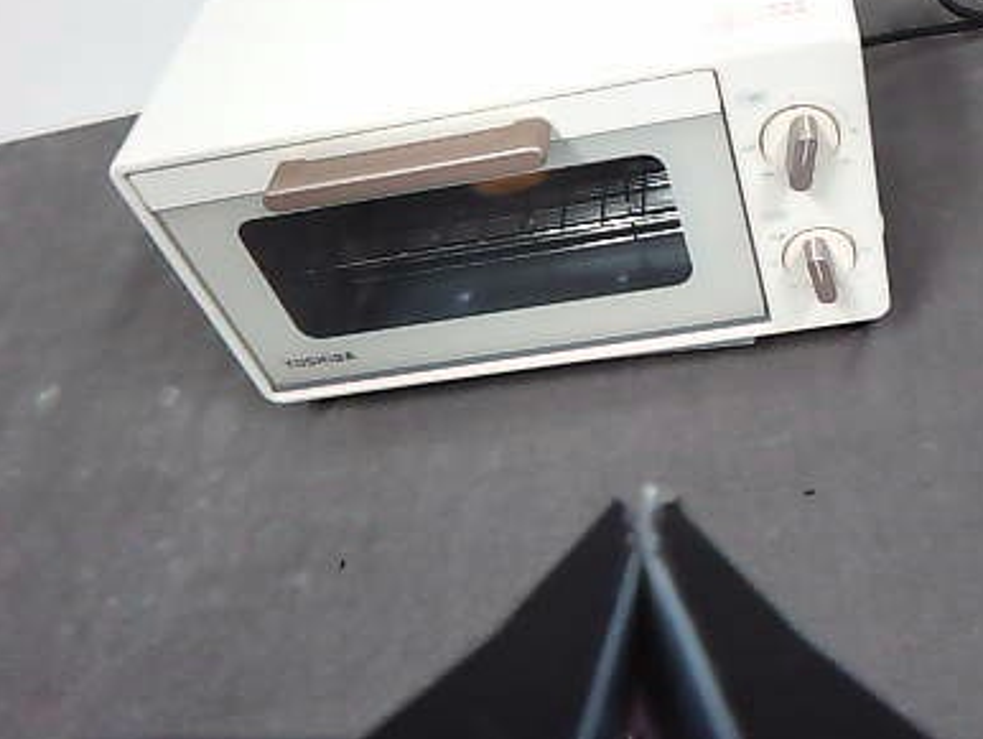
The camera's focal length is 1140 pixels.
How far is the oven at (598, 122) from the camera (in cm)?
54.5
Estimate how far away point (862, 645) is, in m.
0.511
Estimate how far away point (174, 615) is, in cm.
60.0
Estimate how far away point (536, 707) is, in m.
0.084
